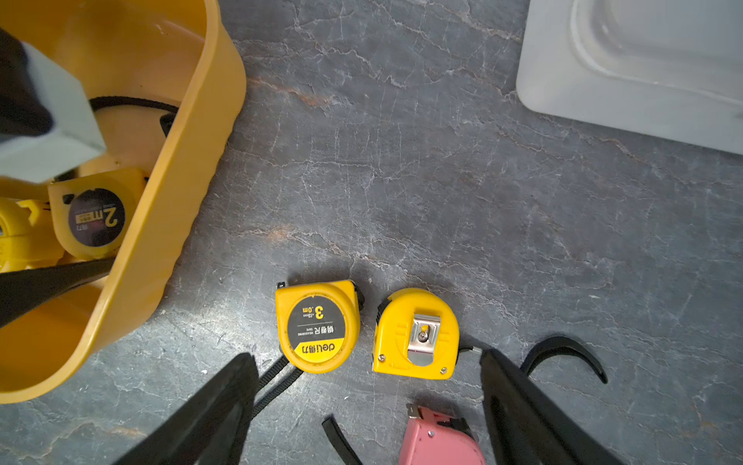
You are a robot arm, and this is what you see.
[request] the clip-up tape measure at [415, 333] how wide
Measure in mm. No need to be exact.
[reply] 58 millimetres
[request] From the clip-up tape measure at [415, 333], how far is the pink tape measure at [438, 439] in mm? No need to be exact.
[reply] 73 millimetres
